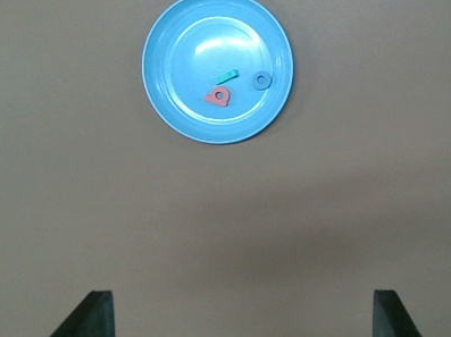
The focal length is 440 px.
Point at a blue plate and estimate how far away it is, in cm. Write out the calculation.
Location: (215, 32)
Edge pixels: (143, 67), (292, 67)
Size in pixels = 292 - 143 = 149 px
Actual size ≈ 19.7 cm
Depth = focal length · actual size / size in pixels = 440 · 19.7 / 149 = 58.2 cm
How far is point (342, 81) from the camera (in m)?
0.591
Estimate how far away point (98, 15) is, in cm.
59.5
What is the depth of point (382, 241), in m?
0.615
